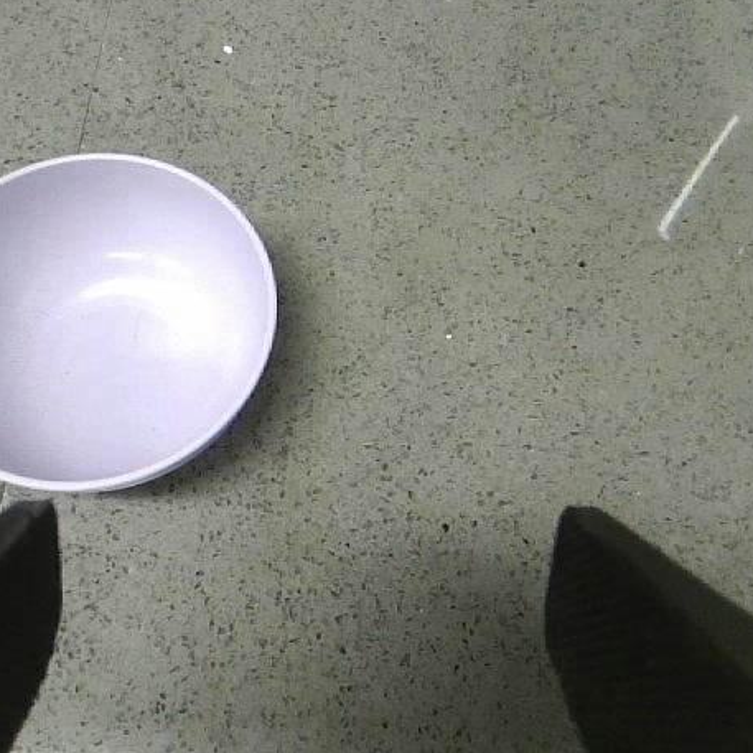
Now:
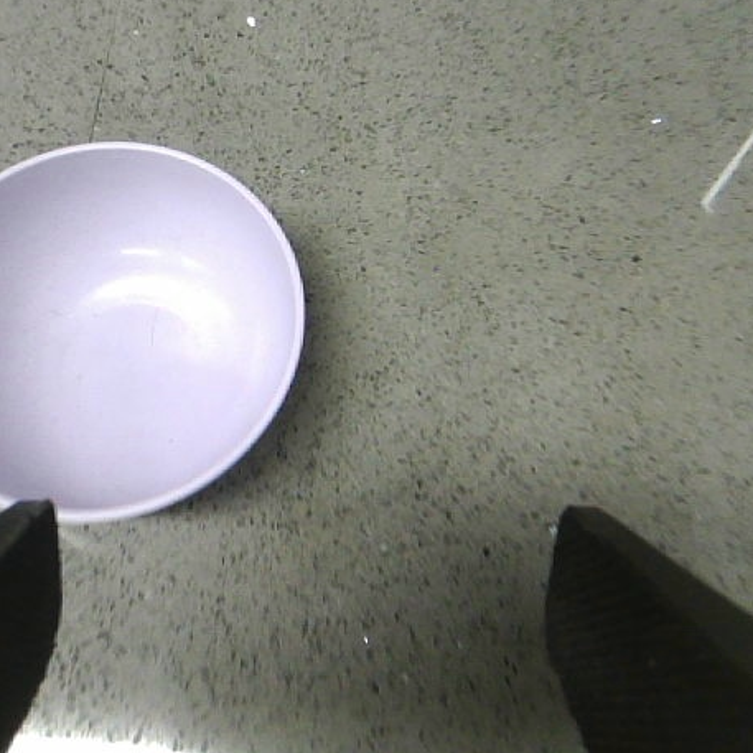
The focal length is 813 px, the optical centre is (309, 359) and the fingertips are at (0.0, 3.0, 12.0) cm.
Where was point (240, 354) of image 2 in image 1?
[217, 350]
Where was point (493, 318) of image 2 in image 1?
[452, 318]
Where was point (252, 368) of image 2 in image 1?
[228, 362]
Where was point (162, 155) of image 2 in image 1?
[146, 166]
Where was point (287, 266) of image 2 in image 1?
[262, 270]
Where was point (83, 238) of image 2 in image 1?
[71, 243]
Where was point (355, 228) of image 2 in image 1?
[324, 236]
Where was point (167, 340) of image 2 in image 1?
[149, 337]
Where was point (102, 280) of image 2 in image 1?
[89, 283]
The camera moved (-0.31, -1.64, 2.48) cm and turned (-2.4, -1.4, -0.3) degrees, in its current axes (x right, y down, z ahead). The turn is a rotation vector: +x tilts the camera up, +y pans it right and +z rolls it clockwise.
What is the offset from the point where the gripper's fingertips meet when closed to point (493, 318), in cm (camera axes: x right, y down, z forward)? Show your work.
In image 1: (452, 318)
Lens distortion: small
Without the rotation = (452, 318) rotated by (2.4, 1.4, 0.3) degrees = (473, 284)
Disparity in y = 284 - 318 = -34 px
Pixels from centre = 284 - 359 = -75 px
Depth = (focal length * move down - pixels from centre * move ahead) / disparity = (813 * (-1.64) - (-75) * 2.48) / (-34) = (-1333.32 - (-186)) / (-34) = -1147.32 / (-34) = 33.7 cm
Right of the camera = (x - centre x) * depth / focal length = (493 - 309) * 33.7 / 813 = 7.6 cm
Down from the camera = (y - centre y) * depth / focal length = (318 - 359) * 33.7 / 813 = -1.7 cm
From the fingertips = (right, down, depth) - fingertips = (7.6, -1.7, 33.7) - (0.0, 3.0, 12.0) = (7.6, -4.7, 21.7) cm
If I closed now, would that point be between the fingertips? no
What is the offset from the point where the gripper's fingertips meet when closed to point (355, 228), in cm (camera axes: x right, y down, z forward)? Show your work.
In image 1: (324, 236)
Lens distortion: small
Without the rotation = (324, 236) rotated by (2.4, 1.4, 0.3) degrees = (345, 201)
Disparity in y = 201 - 228 = -27 px
Pixels from centre = 201 - 359 = -158 px
Depth = (focal length * move down - pixels from centre * move ahead) / disparity = (813 * (-1.64) - (-158) * 2.48) / (-27) = (-1333.32 - (-391.84)) / (-27) = -941.48 / (-27) = 34.9 cm
Right of the camera = (x - centre x) * depth / focal length = (355 - 309) * 34.9 / 813 = 2.0 cm
Down from the camera = (y - centre y) * depth / focal length = (228 - 359) * 34.9 / 813 = -5.6 cm
From the fingertips = (right, down, depth) - fingertips = (2.0, -5.6, 34.9) - (0.0, 3.0, 12.0) = (2.0, -8.6, 22.9) cm
If I closed now, would that point be between the fingertips? no
